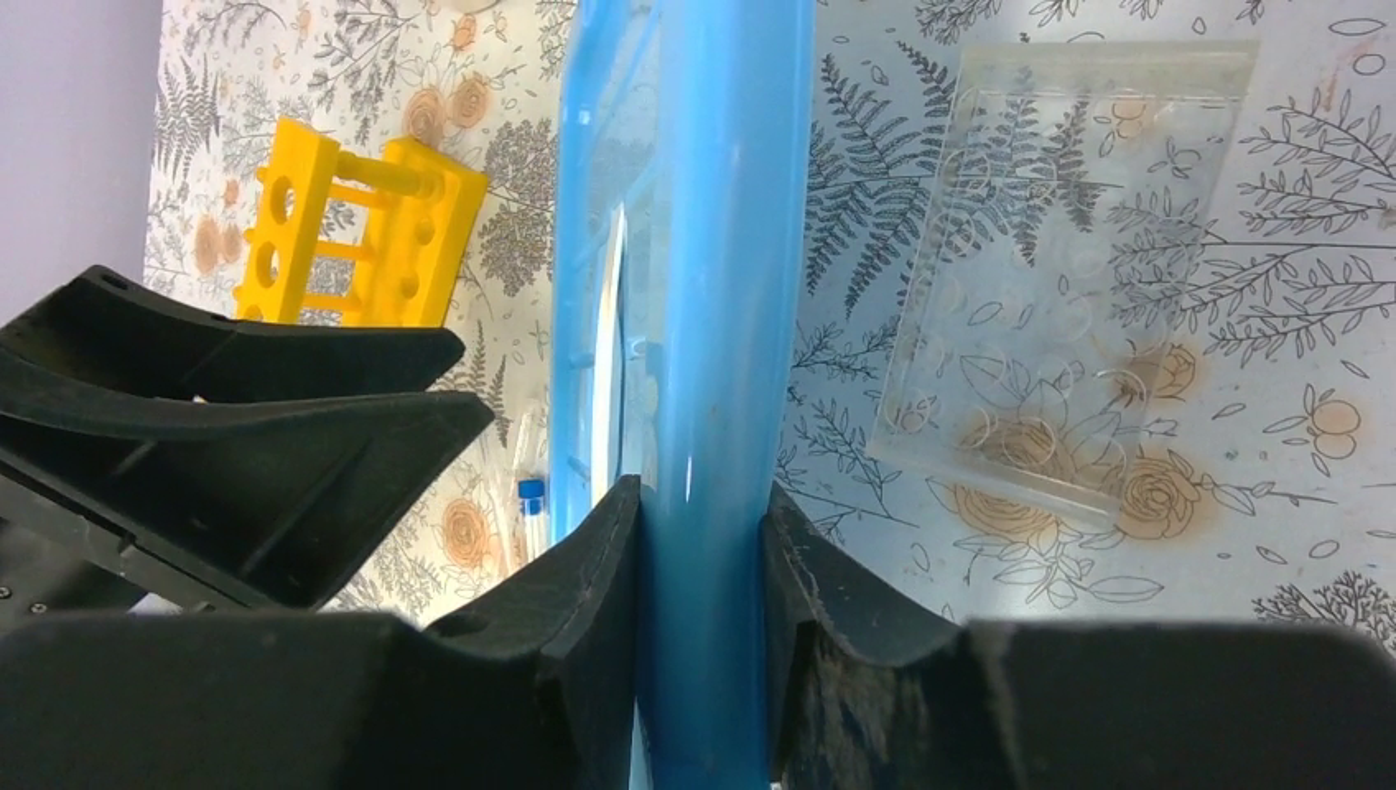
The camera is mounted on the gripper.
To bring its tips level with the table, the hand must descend 13.8 centimetres.
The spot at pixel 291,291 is 8.8 centimetres above the table.
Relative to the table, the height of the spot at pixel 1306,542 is 0.0 centimetres.
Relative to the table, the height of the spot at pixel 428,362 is 8.9 centimetres.
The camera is 26.3 centimetres above the table.
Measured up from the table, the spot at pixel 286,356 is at 13.0 centimetres.
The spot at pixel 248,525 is 16.6 centimetres above the table.
